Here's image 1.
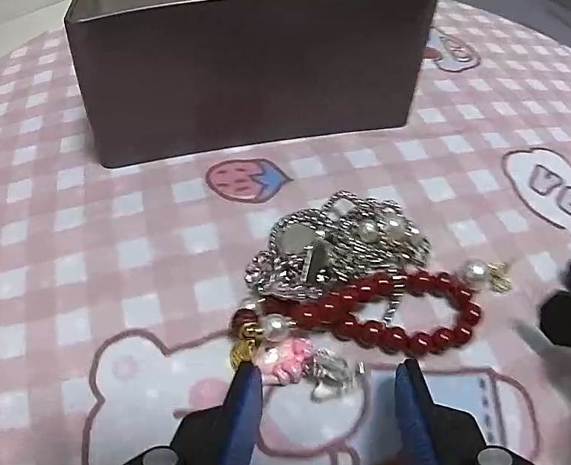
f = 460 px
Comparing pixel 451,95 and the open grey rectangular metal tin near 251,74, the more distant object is pixel 451,95.
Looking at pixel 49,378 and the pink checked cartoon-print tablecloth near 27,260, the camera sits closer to pixel 49,378.
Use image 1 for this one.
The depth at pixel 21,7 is 1.05 m.
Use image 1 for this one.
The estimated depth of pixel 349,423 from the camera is 0.12 m.
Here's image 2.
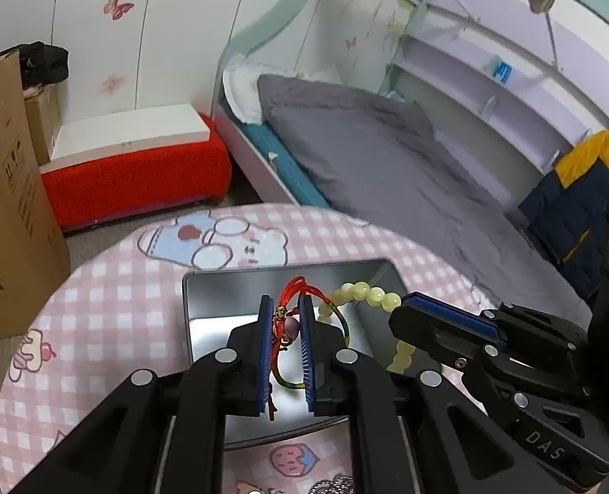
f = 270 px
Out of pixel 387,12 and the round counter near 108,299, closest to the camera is the round counter near 108,299.
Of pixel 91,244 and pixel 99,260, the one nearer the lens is pixel 99,260.
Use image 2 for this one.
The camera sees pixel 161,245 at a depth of 0.21 m.
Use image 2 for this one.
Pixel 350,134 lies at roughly 0.98 m from the camera.
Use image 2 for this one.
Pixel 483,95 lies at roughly 1.12 m from the camera.
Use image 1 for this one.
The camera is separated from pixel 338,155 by 0.19 m.
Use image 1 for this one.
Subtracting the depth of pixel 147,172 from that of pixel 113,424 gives -0.06 m.
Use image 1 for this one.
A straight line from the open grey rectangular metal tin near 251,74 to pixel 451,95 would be 0.12 m long.
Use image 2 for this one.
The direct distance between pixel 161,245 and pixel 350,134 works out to 0.93 m.
